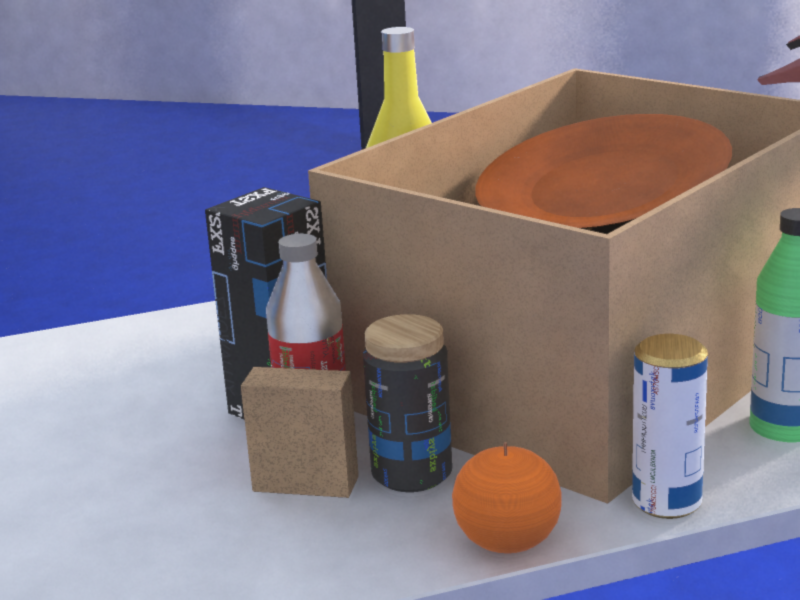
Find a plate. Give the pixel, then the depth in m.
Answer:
(604, 169), 1.294 m

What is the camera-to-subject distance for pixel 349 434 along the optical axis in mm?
1098

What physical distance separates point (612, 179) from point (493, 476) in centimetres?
39.0

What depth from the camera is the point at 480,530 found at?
0.99 metres

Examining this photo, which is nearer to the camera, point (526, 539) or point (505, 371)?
point (526, 539)

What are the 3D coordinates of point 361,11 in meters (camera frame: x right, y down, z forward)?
(-0.112, -0.838, 4.028)

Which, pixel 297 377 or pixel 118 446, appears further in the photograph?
pixel 118 446

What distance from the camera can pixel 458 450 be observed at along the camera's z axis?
1.17m

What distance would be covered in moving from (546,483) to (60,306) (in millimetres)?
2467

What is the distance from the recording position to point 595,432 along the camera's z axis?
3.476 feet

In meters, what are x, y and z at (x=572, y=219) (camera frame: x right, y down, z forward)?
(0.151, -0.070, 1.210)

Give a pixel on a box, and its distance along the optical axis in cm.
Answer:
(300, 431), 108.8 cm

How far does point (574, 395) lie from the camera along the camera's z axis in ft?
3.48

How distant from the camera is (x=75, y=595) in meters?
1.00

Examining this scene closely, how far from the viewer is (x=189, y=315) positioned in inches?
57.43

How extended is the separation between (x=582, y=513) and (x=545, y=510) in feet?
0.28

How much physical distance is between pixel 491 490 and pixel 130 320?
1.956ft

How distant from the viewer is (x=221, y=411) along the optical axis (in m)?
1.25
